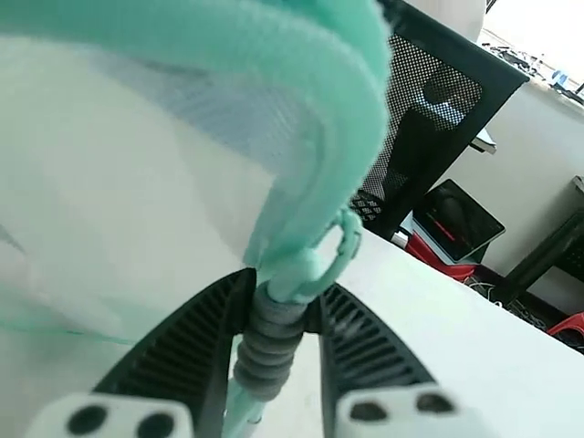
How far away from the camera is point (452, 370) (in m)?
0.35

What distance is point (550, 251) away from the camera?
6.909 ft

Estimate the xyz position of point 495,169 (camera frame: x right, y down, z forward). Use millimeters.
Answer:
(1002, -257, 2122)

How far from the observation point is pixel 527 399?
371 millimetres

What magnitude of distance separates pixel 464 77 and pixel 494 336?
1.163ft

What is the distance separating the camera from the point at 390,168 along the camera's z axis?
2.203 feet

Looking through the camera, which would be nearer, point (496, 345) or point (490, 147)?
point (496, 345)

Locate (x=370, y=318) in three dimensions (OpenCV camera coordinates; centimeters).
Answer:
(1.8, 2.5, 10.5)

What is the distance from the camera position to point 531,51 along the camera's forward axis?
2005mm

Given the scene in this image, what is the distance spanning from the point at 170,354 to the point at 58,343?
0.553ft

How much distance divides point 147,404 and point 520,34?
94.09 inches

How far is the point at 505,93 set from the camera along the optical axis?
559 millimetres

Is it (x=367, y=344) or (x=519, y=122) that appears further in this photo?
(x=519, y=122)

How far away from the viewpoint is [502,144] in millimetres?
2079

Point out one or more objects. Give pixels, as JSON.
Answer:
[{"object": "pouch", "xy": [275, 82]}, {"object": "black mesh chair", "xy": [429, 119]}]

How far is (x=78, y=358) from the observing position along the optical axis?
8.55 inches

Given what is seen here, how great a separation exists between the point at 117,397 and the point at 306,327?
60mm

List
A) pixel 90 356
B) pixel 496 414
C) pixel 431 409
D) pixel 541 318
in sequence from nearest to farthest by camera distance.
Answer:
pixel 431 409
pixel 90 356
pixel 496 414
pixel 541 318
